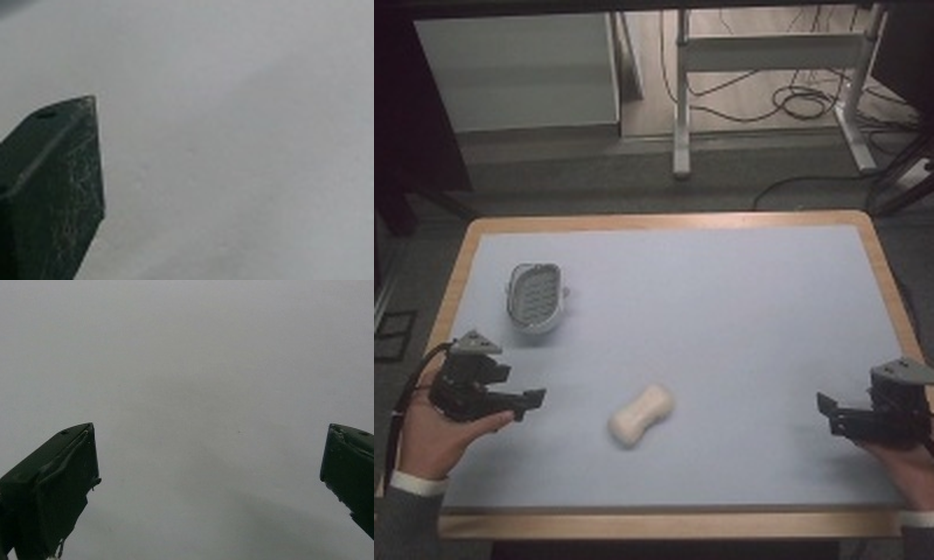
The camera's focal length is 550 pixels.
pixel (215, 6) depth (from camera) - 0.203m
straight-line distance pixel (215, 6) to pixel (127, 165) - 0.068m
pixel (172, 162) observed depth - 0.181m
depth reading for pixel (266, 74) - 0.194m
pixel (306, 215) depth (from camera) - 0.176m
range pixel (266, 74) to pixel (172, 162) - 0.047m
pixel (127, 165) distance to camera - 0.180m
